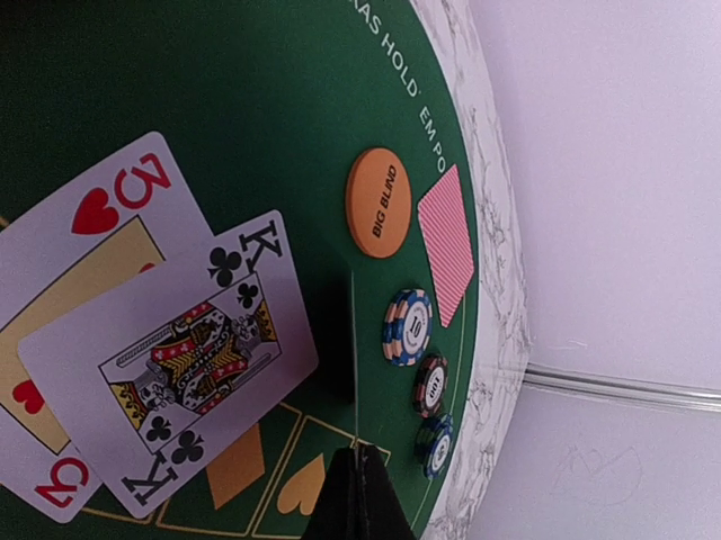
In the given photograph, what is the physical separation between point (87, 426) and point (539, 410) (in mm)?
706

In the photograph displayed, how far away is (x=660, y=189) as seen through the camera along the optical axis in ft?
1.019

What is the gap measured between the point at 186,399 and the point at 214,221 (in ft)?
0.171

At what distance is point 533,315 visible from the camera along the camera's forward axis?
1.792ft

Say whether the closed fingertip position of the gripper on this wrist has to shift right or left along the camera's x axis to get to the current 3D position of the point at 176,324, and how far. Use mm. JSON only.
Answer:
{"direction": "left", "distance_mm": 48}

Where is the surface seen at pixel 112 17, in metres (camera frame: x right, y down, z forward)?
(-0.060, -0.062, 0.070)

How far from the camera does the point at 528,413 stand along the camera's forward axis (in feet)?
2.020

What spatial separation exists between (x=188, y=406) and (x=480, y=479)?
0.454 m

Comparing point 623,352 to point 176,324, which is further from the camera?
point 623,352

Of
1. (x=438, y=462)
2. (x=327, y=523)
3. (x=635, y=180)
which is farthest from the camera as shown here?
(x=635, y=180)

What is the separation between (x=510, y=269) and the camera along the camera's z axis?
0.415 metres

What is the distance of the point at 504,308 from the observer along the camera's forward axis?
1.312 feet

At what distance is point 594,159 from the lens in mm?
336

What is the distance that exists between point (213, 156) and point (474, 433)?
371mm

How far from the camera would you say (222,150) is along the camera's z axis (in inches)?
4.11

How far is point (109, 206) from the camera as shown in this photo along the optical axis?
7.9 centimetres

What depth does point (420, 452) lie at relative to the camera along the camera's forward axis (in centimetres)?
22.7

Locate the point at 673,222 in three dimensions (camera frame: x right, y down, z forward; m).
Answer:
(0.354, -0.050, 0.324)

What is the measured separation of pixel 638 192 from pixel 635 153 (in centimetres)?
4.8

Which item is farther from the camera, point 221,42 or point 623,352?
point 623,352

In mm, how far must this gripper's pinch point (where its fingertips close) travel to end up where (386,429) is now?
111

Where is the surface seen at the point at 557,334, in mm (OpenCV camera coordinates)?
(326, 107, 551)

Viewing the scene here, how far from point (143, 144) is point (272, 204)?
0.155 feet

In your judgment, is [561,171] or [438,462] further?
[561,171]

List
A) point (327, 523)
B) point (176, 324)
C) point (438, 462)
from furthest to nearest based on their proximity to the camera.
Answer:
point (438, 462) > point (176, 324) > point (327, 523)

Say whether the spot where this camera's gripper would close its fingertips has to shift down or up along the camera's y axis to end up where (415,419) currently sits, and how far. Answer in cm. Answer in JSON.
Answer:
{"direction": "down", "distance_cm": 4.2}

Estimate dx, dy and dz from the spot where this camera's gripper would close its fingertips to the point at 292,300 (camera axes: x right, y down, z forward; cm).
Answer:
(-2.2, -4.0, 3.9)
